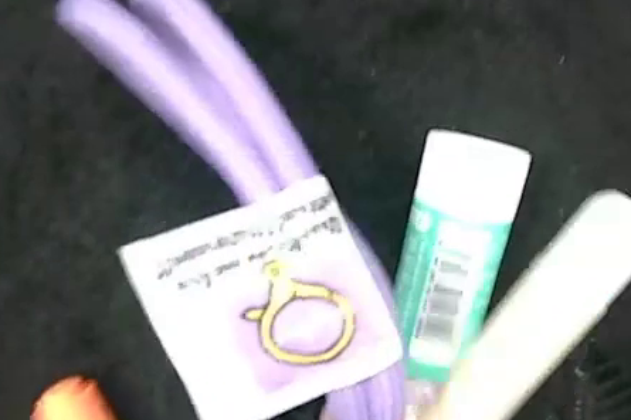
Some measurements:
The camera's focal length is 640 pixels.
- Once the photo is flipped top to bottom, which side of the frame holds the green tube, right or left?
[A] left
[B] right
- [B]
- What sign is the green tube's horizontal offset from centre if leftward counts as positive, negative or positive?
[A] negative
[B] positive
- [A]
